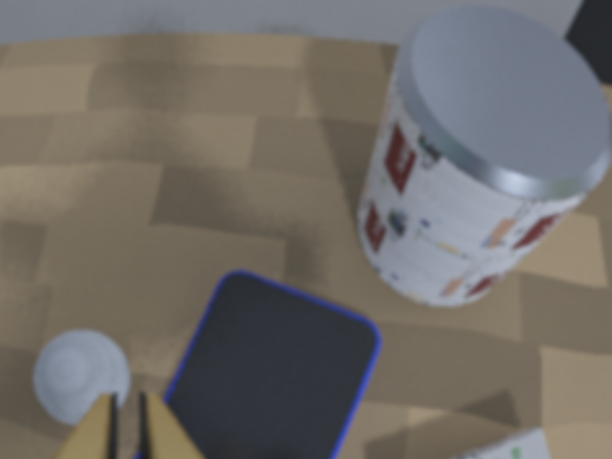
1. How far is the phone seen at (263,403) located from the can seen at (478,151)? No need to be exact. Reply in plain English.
The distance of the phone seen at (263,403) from the can seen at (478,151) is about 0.13 meters.
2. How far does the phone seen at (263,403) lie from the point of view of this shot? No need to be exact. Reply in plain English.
The depth of the phone seen at (263,403) is 0.21 meters.
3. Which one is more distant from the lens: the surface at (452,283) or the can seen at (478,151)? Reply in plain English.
Between the surface at (452,283) and the can seen at (478,151), the more distant from the lens is the surface at (452,283).
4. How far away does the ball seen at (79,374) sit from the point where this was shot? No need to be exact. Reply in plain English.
The estimated depth of the ball seen at (79,374) from the camera is 0.19 meters.
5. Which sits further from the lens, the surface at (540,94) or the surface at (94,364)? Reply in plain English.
Depth comparison of the surface at (94,364) and the surface at (540,94): the farther is the surface at (94,364).
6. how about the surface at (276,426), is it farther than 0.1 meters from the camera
yep
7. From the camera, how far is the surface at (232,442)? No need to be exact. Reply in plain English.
In this image, the depth of the surface at (232,442) is roughly 0.21 meters.
